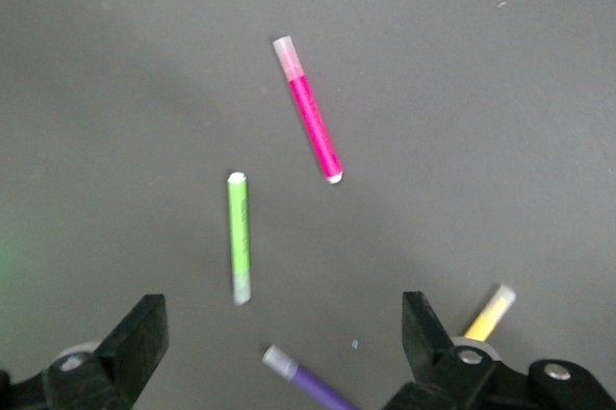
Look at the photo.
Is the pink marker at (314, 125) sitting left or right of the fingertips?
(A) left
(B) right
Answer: B
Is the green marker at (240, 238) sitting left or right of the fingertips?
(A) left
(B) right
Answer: A
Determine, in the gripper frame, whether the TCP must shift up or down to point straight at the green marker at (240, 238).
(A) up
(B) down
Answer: B
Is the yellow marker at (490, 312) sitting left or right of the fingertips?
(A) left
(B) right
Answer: B
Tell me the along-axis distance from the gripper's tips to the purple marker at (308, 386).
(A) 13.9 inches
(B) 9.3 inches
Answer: B
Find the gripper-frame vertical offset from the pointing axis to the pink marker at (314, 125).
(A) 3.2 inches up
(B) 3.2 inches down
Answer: A
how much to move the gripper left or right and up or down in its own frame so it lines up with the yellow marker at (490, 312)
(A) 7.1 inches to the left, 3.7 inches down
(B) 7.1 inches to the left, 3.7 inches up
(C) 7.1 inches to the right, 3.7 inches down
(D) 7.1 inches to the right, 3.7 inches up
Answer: C
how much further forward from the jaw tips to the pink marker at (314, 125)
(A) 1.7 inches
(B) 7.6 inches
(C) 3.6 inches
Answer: B
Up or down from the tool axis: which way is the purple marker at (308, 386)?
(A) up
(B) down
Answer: B
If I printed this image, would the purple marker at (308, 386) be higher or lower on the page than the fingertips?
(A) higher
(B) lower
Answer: B
